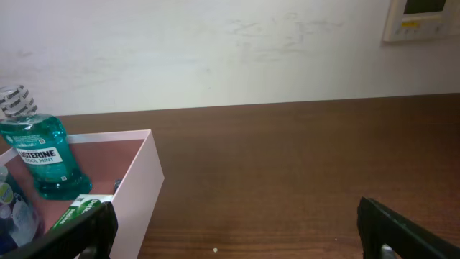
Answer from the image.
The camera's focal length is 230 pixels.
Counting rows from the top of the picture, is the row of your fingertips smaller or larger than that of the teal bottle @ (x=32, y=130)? The row number is larger for the fingertips.
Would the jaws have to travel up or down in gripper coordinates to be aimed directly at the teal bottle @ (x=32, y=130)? Move down.
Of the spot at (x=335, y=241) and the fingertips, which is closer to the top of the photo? The fingertips are closer to the top edge than the spot at (x=335, y=241).
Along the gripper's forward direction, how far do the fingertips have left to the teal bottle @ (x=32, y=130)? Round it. Something like 19 centimetres.
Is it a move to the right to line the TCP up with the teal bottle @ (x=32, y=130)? no
